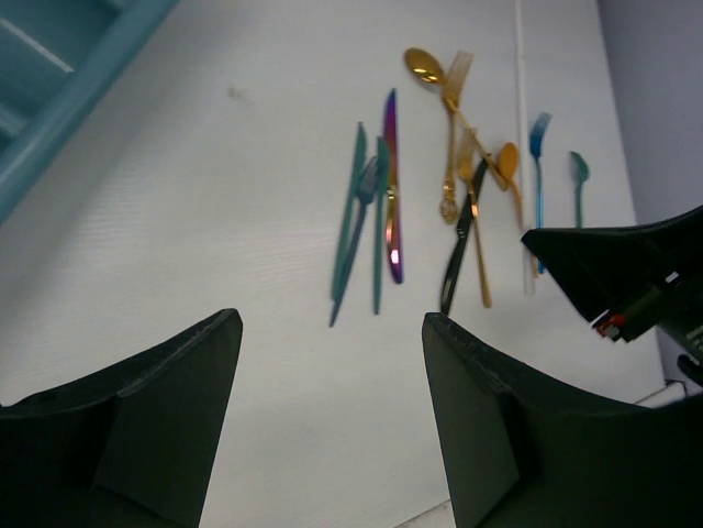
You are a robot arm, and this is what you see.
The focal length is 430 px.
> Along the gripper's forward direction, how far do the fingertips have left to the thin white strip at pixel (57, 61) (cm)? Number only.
23.2
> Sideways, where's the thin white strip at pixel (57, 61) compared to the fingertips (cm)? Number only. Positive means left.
+20.8
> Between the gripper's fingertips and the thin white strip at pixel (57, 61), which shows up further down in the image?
the gripper's fingertips
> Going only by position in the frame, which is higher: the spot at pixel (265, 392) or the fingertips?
the fingertips
